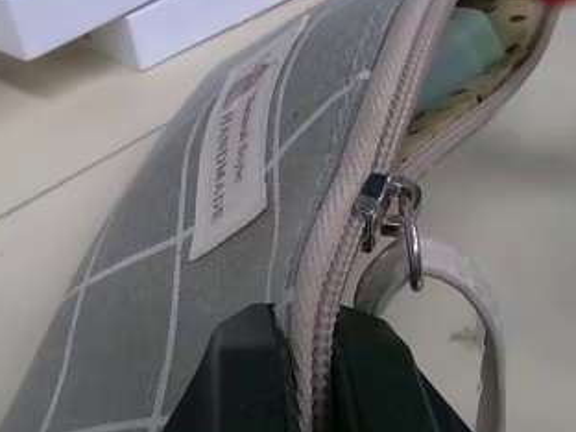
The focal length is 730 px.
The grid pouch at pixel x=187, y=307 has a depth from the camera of 12.3 cm.
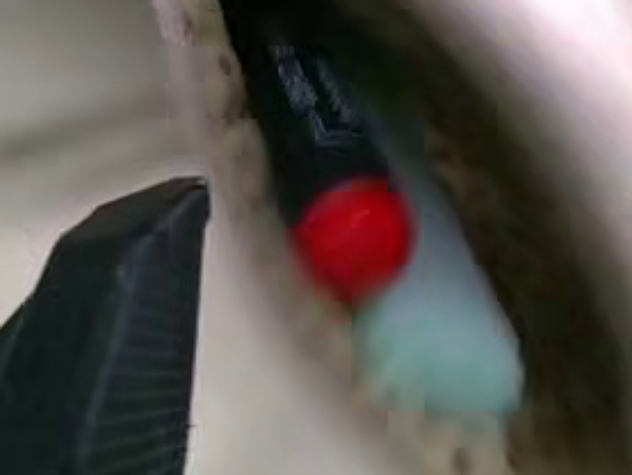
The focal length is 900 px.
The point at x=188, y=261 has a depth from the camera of 9.0 cm.
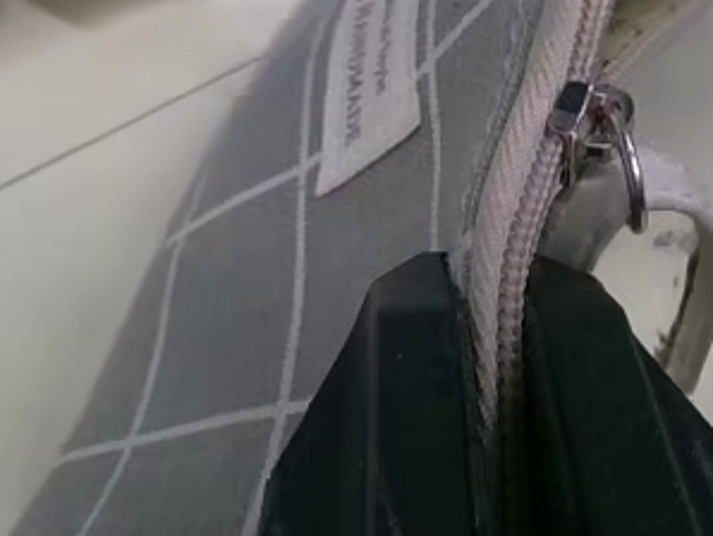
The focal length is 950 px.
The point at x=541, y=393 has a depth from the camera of 7.0 cm.
